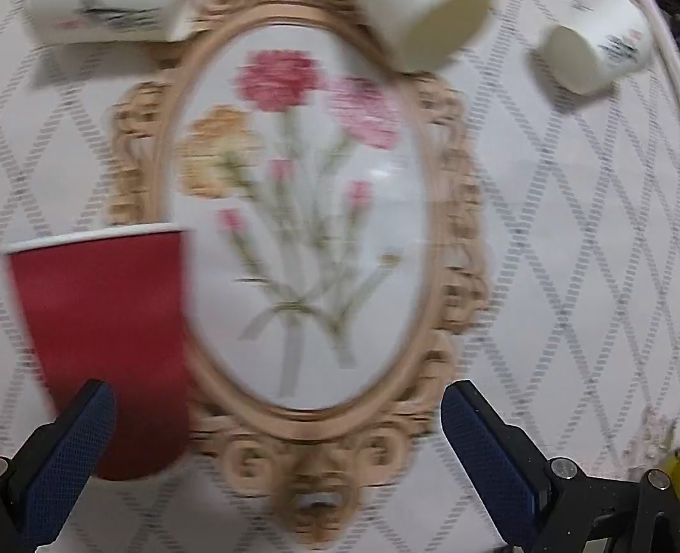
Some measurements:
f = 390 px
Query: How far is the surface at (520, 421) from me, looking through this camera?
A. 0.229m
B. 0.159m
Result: A. 0.229m
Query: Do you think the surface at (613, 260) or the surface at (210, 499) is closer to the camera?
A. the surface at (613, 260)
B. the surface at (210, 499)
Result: B. the surface at (210, 499)
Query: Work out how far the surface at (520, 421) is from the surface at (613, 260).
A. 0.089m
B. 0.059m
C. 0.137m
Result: C. 0.137m
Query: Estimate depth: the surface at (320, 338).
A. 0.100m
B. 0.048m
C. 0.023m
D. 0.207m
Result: D. 0.207m
